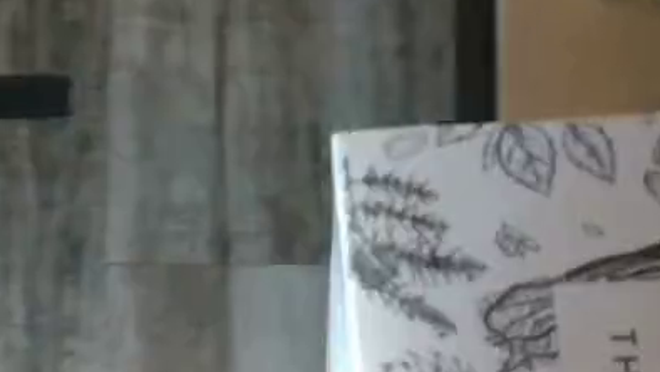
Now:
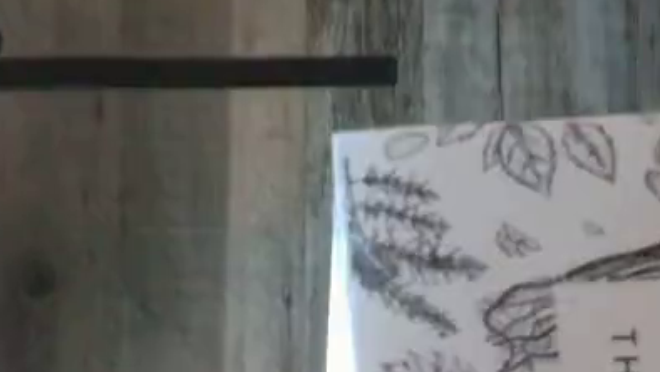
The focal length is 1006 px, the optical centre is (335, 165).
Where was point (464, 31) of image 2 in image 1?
[172, 43]
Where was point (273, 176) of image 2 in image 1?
out of view
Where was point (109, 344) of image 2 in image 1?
out of view
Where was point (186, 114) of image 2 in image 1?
out of view
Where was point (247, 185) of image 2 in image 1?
out of view
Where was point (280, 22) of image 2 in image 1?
out of view
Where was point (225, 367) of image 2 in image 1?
out of view
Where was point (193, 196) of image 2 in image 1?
out of view
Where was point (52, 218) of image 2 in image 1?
out of view
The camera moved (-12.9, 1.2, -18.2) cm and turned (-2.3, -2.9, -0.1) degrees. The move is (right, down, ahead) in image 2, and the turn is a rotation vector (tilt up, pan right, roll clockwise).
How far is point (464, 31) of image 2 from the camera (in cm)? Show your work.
Match in image 1: (172, 43)
Lens distortion: small
Corrected for the turn = (172, 43) rotated by (2.3, 2.9, 0.1) degrees = (223, 3)
Parallax in x = 223 - 464 = -241 px
Pixels from centre = 223 - 335 = -112 px
Depth = (focal length × move right - pixels from centre × move ahead) / parallax = (1006 × (-12.9) - (-112) × (-18.2)) / (-241) = (-12977.4 - 2038.4) / (-241) = -15015.8 / (-241) = 62.3 cm
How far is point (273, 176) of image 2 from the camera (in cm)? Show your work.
Match in image 1: out of view, so can't triangulate
Depth by eye ≈ 60.7 cm
